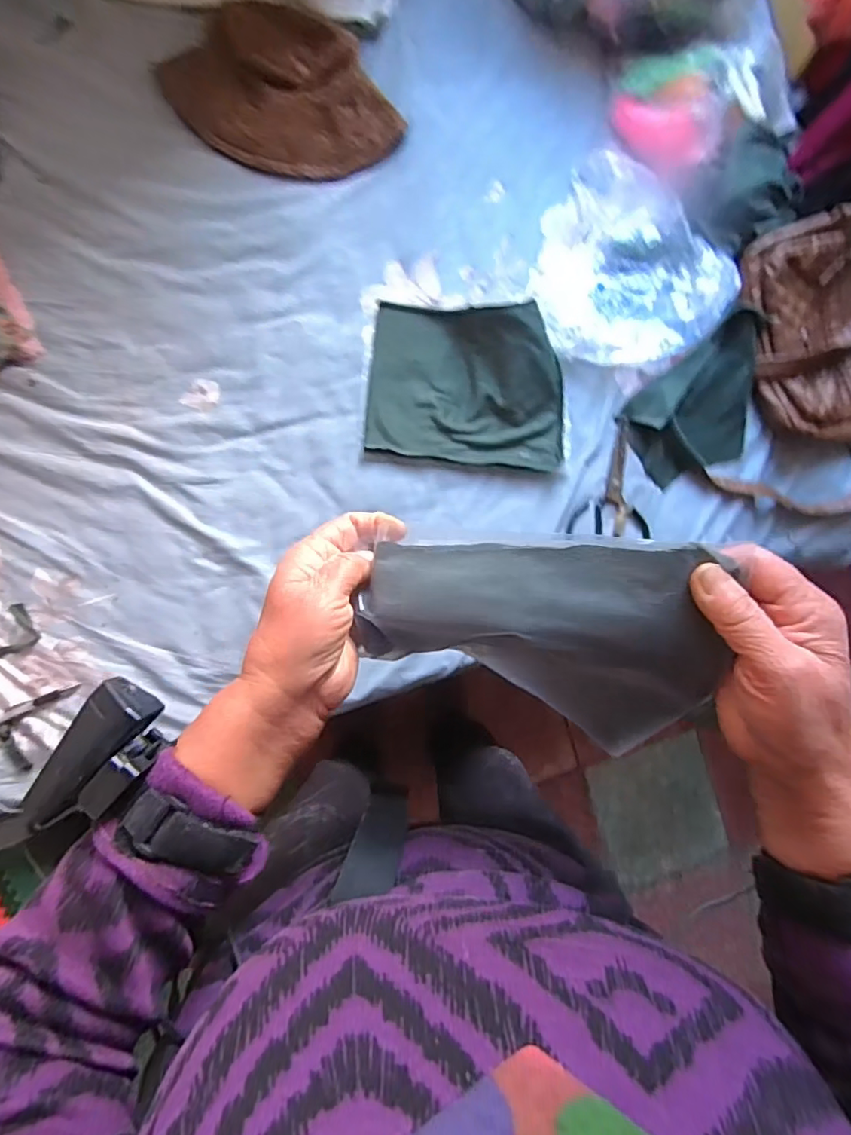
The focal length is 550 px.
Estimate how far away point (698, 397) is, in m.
0.753
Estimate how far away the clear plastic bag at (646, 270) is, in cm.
77.8
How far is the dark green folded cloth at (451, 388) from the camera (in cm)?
74.6
